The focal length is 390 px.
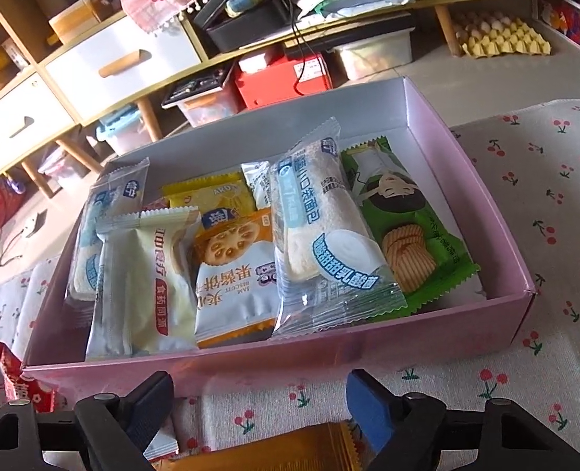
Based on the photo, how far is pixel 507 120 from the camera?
0.861 ft

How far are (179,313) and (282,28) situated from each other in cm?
82.0

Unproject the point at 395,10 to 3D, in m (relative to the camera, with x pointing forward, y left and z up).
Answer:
(0.790, -0.254, 0.539)

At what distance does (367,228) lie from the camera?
0.529 feet

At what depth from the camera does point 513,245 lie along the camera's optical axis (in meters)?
0.146

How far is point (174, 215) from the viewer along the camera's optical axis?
20.0cm

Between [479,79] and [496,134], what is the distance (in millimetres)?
739

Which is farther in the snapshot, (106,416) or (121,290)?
(121,290)

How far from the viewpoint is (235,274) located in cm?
17.8

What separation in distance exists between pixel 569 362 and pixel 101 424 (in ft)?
0.641

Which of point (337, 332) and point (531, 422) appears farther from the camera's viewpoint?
point (337, 332)

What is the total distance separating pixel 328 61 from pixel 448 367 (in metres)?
0.934

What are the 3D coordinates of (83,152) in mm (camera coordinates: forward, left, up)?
(1040, 612, 266)

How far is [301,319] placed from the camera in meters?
0.151

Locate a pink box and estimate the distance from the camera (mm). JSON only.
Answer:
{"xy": [312, 357], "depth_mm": 153}

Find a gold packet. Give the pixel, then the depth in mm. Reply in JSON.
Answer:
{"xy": [260, 461], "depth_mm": 146}

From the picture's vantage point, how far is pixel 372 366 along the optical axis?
16.4 cm

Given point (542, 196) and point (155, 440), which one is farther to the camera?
point (542, 196)

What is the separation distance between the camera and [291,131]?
0.275 m
